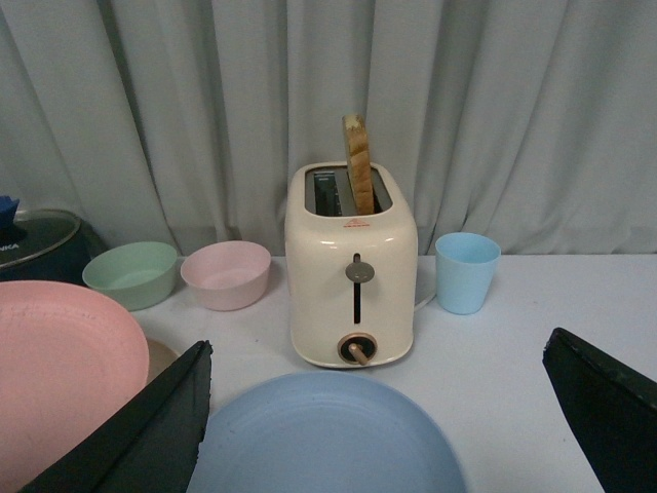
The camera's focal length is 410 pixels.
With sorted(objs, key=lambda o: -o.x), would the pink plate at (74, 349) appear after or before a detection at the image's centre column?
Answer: After
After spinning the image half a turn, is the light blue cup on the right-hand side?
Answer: No
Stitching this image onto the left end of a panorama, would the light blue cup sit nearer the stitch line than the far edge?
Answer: Yes
